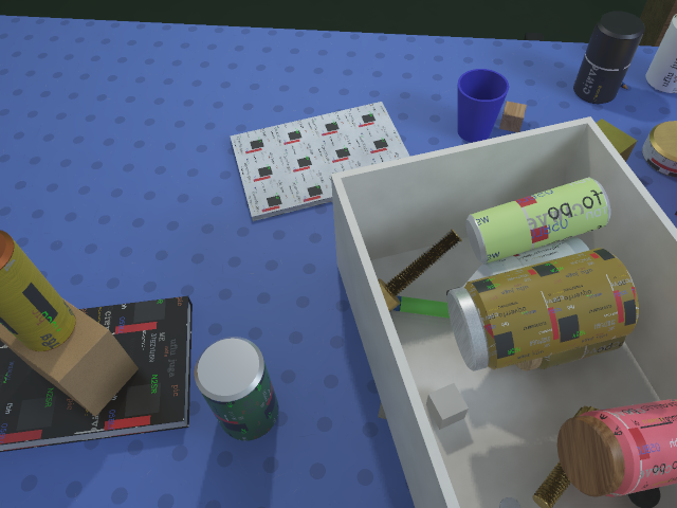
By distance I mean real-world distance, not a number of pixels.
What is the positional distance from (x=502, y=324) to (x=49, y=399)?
0.490 metres

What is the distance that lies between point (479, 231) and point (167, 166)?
0.501 m

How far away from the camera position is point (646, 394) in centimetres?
63.7

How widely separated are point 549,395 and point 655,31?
2.028 m

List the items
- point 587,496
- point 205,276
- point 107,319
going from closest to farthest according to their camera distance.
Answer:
point 587,496, point 107,319, point 205,276

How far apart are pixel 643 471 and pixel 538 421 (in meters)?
0.149

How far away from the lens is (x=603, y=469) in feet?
1.572

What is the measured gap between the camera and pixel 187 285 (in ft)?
2.443

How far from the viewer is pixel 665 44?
2.857 feet

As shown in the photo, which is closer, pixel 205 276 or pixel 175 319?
pixel 175 319

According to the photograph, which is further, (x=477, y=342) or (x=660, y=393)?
(x=660, y=393)

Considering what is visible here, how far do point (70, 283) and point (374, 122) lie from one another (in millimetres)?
488

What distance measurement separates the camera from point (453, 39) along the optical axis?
101.8 cm

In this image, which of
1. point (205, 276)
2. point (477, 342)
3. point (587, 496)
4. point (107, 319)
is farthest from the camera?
point (205, 276)

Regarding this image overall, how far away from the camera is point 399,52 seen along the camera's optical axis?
3.291 feet

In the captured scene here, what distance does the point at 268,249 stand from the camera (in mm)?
773

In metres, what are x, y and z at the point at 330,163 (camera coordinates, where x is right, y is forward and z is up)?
(-0.011, 0.844, 0.131)

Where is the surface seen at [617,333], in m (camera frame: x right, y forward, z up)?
(0.245, 0.511, -0.070)

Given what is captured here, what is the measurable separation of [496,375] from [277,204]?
363 millimetres

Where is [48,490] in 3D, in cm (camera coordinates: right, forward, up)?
(-30.1, 60.5, -24.5)

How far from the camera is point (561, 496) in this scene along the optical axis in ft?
1.903

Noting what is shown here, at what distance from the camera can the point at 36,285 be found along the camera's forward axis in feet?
1.675

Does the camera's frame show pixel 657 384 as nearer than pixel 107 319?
Yes
